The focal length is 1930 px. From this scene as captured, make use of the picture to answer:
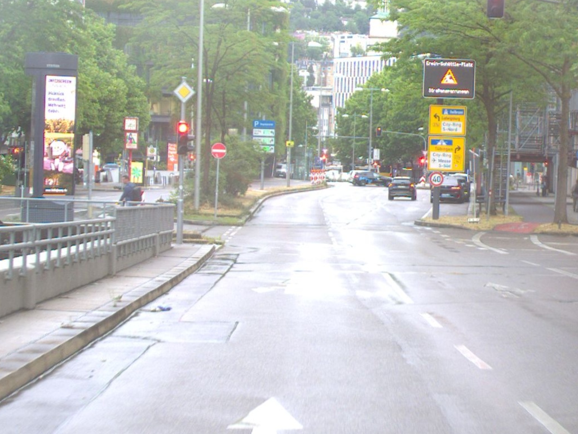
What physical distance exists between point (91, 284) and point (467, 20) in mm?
46084

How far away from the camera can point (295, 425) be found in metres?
12.5

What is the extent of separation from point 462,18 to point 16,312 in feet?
172

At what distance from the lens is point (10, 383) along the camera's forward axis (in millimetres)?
14173

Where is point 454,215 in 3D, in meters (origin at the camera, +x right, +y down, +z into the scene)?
(6.54, -0.06, 76.04)

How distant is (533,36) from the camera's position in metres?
67.8

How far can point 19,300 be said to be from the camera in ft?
69.2

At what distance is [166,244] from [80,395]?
26959 mm

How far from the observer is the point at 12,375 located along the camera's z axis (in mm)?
14383

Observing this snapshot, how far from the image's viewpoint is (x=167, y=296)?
2756 cm

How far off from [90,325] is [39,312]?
1402mm

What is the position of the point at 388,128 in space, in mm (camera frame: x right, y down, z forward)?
(4052, -3583, 78675)

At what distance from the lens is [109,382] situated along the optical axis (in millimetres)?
15324

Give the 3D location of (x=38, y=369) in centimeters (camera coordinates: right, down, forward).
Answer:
(-200, 121, 1553)

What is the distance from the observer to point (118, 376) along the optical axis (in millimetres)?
15886

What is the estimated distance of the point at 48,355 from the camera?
16225 millimetres

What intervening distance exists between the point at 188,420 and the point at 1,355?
2843 mm
